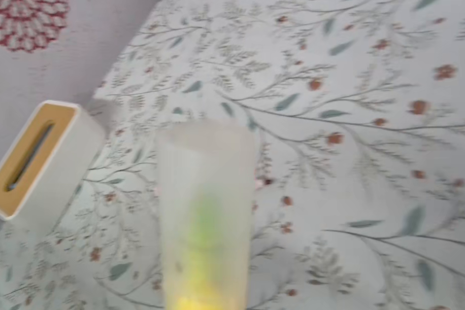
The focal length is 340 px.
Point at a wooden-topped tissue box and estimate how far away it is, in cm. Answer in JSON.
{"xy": [29, 190], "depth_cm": 45.7}
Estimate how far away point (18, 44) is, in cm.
57.2
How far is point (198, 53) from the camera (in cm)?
50.9
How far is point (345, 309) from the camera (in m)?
0.265
